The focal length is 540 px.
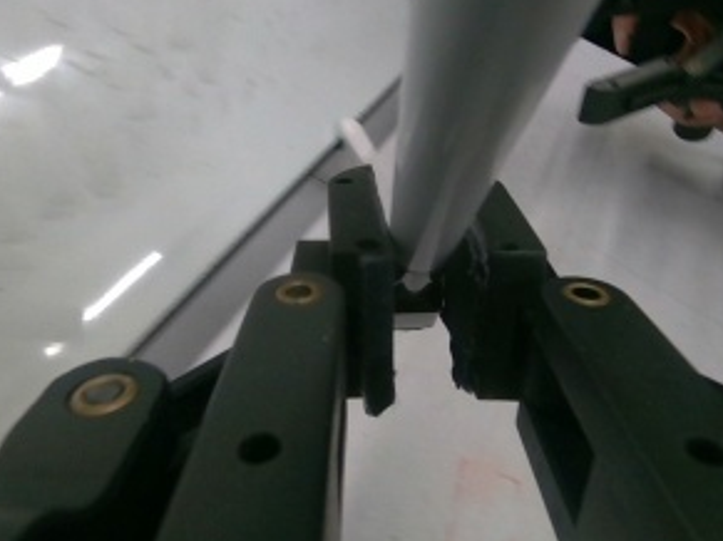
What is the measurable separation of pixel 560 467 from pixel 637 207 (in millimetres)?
303

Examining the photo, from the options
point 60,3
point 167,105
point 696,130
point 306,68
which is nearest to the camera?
point 60,3

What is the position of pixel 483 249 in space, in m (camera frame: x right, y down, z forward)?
(0.020, -0.003, 0.086)

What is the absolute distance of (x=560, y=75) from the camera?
41.3 cm

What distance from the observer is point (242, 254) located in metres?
0.23

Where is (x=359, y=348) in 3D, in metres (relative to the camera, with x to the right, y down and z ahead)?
(0.000, 0.013, 0.089)

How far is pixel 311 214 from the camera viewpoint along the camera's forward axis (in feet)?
0.84

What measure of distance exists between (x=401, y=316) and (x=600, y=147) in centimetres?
31.5

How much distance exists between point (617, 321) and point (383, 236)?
38 millimetres

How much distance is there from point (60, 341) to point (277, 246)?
0.345ft

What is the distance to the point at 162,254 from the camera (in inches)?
6.82

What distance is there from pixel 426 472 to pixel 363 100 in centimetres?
17.1

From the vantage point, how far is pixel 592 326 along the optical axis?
7.2 cm

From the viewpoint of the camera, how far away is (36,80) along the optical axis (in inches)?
5.91

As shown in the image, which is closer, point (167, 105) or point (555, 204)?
point (167, 105)

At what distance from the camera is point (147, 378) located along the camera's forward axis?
6.5cm

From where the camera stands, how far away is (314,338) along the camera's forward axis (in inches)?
2.75

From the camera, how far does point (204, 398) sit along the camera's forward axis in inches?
2.98

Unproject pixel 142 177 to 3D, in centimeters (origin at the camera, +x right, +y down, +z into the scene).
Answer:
(-6.9, -2.9, 17.1)

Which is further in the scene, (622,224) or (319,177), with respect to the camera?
(622,224)

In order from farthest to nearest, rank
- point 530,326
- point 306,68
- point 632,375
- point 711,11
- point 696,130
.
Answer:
1. point 696,130
2. point 711,11
3. point 306,68
4. point 530,326
5. point 632,375

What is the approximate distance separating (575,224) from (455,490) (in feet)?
0.58

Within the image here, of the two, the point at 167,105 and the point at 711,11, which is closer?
the point at 167,105
